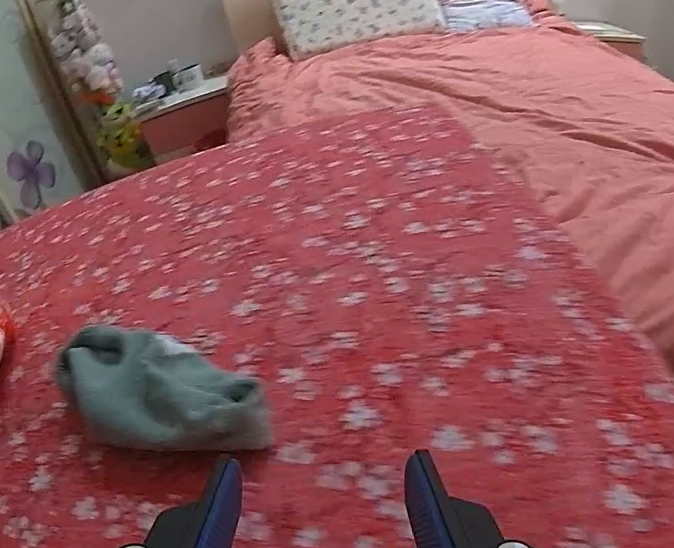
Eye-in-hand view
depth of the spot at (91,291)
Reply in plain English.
0.284 m.
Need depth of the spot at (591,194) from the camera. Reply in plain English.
0.726 m or so.
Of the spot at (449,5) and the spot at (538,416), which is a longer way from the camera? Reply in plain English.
The spot at (449,5), it's more distant.
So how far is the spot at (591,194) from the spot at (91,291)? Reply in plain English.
0.754 m
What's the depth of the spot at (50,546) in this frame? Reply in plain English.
0.145 m, roughly.
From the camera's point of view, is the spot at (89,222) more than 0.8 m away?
No.
